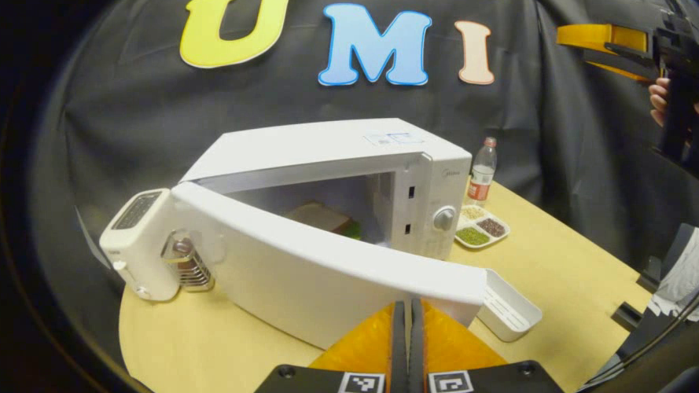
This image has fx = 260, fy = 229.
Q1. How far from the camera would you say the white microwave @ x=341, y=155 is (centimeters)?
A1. 37 cm

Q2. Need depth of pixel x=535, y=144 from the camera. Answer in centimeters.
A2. 87 cm

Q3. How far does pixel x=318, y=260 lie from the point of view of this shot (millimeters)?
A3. 158 mm

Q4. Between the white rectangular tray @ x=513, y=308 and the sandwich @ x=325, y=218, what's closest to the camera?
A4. the white rectangular tray

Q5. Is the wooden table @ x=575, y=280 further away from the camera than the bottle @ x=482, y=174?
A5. no

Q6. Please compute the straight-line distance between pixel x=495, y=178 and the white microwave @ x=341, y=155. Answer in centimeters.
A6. 84 cm

